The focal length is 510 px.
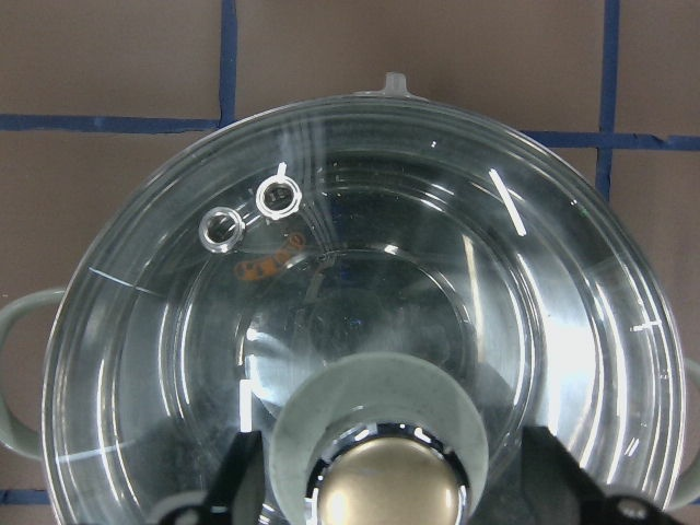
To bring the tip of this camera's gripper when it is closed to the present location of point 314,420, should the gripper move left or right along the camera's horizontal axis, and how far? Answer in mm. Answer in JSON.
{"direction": "left", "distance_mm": 24}

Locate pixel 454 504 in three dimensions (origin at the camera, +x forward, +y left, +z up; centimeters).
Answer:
(13.4, -2.6, -6.5)

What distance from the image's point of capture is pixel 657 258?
0.330 m

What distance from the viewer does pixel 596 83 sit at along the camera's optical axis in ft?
1.057

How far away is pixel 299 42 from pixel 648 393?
26.6 cm

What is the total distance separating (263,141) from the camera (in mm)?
187

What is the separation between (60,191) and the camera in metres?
0.313

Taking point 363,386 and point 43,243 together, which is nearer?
point 363,386

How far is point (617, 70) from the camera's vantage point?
32.2cm

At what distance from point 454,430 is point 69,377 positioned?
137 mm

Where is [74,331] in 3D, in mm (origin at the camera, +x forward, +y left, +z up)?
(181, 101, -26)

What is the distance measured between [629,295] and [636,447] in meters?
0.062

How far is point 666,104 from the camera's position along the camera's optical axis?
0.325 m

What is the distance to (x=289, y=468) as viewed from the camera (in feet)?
0.508

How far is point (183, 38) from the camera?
311 millimetres

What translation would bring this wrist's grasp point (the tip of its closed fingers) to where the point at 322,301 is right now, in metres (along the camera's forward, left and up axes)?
(0.064, 0.026, 0.041)

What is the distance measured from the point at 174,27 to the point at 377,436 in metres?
0.284

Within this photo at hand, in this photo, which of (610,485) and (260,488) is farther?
(610,485)

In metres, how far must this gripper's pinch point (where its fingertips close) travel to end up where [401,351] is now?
0.075

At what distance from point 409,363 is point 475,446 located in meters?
0.033

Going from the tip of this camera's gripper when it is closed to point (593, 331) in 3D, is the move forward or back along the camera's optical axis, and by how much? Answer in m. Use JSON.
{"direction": "forward", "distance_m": 0.044}

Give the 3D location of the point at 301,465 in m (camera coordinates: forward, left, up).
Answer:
(0.153, 0.017, -0.063)

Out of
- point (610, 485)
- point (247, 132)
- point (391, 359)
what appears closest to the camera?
point (391, 359)

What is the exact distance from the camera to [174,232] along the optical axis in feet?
0.632

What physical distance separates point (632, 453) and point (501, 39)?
0.246 meters

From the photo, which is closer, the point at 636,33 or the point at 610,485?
the point at 610,485

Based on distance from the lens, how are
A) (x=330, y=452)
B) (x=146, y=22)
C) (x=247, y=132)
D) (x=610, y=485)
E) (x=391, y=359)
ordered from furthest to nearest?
(x=146, y=22)
(x=610, y=485)
(x=247, y=132)
(x=391, y=359)
(x=330, y=452)
